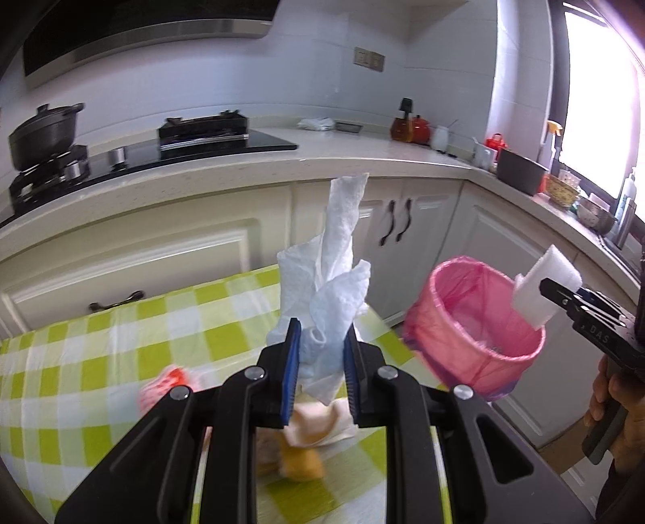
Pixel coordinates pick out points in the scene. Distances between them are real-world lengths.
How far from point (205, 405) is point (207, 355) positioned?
266mm

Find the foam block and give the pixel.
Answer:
(537, 303)

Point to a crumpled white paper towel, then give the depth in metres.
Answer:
(329,283), 0.129 metres

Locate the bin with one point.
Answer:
(467, 330)

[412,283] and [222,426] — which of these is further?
[412,283]

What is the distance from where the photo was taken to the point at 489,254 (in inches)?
26.59

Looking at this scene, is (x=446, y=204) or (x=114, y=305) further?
(x=446, y=204)

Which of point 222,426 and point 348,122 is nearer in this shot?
point 222,426

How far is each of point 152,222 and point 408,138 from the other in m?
0.92

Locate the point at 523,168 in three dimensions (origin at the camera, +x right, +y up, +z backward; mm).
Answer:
(587, 280, -500)

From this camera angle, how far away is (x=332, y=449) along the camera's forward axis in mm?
216

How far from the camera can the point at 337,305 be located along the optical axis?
0.12 metres

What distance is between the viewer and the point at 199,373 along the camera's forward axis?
0.27 meters

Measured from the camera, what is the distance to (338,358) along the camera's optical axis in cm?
11.8

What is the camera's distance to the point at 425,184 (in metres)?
0.60

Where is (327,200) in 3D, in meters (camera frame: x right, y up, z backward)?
(0.012, 0.128, -0.478)

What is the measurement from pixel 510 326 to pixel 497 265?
35.6cm

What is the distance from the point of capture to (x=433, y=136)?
2.792 ft

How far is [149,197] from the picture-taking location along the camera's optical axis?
0.28 meters

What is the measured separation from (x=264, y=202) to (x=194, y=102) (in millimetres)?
617

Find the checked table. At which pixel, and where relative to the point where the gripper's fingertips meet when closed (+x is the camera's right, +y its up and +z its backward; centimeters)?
(121, 343), offset (-30.2, -8.4, -14.3)
